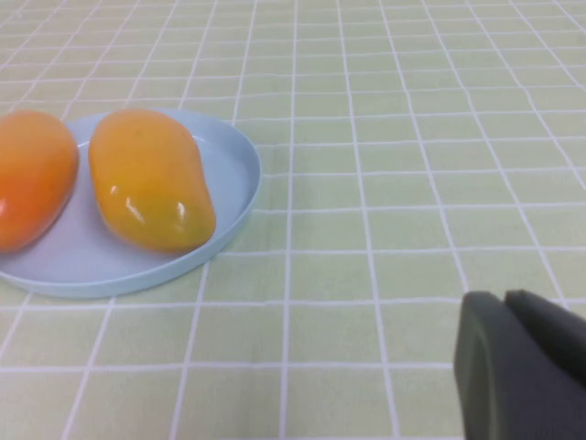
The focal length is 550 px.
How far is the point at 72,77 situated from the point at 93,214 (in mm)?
265

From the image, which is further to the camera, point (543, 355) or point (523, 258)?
point (523, 258)

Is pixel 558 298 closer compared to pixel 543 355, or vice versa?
pixel 543 355

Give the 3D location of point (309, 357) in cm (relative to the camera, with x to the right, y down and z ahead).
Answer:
(1.0, 6.5, 28.5)

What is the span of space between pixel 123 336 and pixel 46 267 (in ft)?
0.258

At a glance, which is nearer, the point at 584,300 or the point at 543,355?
the point at 543,355

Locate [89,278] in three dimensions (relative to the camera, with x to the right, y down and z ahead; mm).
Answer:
(-120, 27, 332)

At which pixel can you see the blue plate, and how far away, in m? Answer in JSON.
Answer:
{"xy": [233, 169], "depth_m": 0.413}

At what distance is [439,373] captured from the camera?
274 mm

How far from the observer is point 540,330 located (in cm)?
9.7

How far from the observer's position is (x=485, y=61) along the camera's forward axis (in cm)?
56.1

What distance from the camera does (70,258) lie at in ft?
1.138

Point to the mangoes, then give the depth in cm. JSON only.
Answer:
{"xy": [32, 179], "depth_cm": 33.5}

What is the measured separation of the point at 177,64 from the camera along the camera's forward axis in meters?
0.593

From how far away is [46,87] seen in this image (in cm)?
56.3

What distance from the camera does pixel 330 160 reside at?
430 mm

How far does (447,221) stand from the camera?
0.367 metres

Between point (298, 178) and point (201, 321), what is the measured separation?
0.148m

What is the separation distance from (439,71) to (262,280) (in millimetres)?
330
